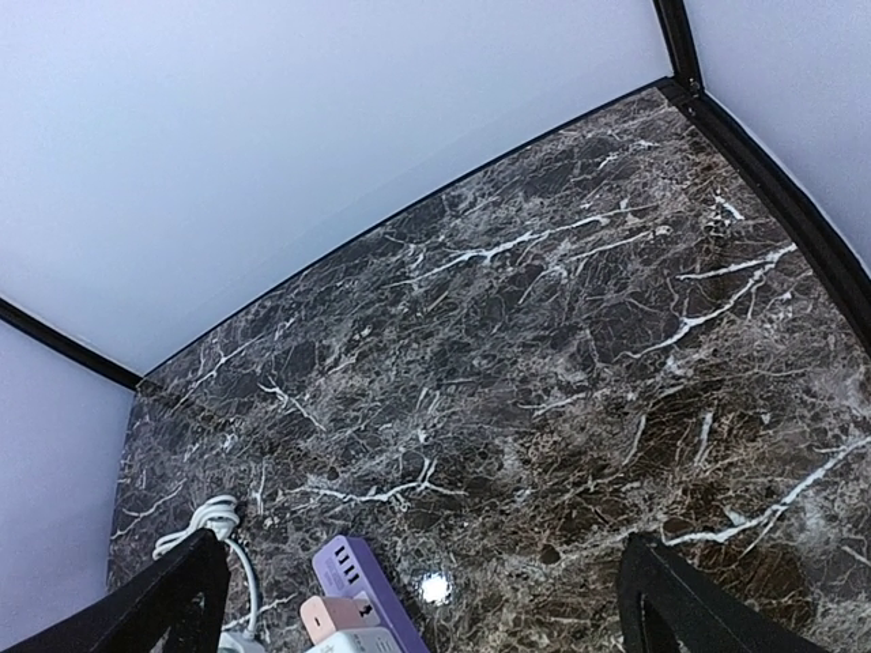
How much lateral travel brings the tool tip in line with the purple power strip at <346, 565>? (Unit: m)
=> From here, 0.069 meters left.
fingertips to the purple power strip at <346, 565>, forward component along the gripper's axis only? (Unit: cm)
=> Around 18.6 centimeters to go.
